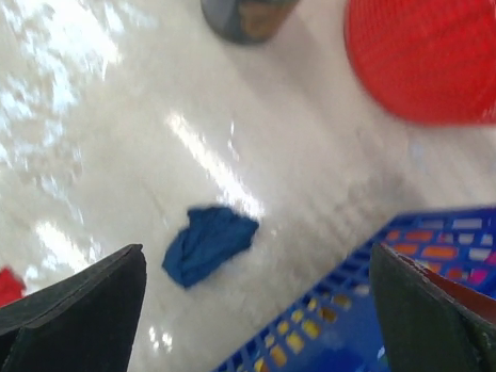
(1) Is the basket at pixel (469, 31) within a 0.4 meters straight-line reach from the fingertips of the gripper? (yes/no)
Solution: yes
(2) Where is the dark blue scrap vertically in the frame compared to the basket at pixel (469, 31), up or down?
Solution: down
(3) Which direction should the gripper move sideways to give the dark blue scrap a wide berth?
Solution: right
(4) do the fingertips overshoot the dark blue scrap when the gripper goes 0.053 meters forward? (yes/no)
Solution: no
